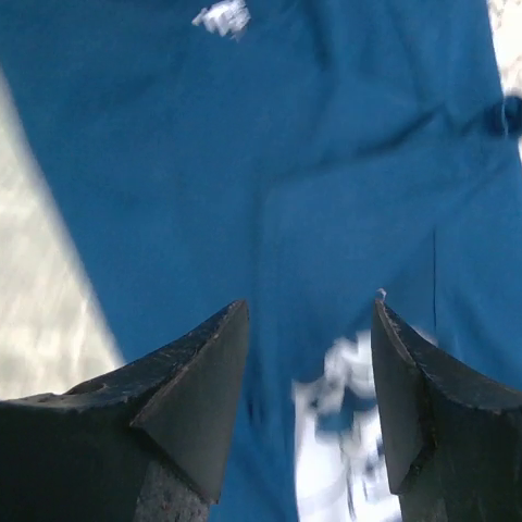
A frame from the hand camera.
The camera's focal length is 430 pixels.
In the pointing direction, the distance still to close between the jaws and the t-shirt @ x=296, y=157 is 9.4 cm.
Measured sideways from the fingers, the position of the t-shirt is 0.9 cm left.
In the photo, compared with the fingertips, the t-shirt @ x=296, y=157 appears higher.
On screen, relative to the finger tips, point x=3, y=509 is lower.
